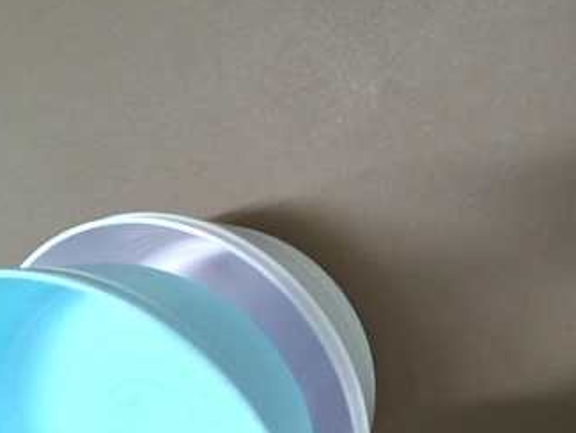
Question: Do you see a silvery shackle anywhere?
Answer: no

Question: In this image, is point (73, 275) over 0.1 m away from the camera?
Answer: yes

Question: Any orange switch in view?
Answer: no

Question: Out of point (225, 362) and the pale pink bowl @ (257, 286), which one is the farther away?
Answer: pale pink bowl @ (257, 286)

